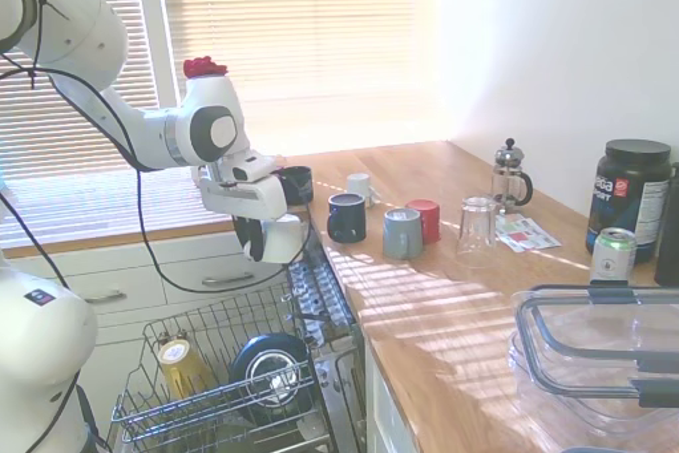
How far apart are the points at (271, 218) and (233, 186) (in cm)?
9.2
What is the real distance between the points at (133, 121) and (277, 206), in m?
0.265
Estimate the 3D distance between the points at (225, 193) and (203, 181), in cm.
5.5
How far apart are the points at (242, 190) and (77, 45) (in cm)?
39.1
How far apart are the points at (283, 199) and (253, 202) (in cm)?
5.5
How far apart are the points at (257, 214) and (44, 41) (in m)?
0.440
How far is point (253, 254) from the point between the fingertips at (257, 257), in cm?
1.1
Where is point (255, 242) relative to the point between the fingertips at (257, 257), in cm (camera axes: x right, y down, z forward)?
0.2, -2.9, -3.2
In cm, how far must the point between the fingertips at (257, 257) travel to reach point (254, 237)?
5.6
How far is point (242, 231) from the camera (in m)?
0.986
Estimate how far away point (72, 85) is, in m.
0.632
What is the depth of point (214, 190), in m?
0.976
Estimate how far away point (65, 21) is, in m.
0.555
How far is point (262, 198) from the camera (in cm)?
88.3
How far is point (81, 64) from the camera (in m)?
0.594
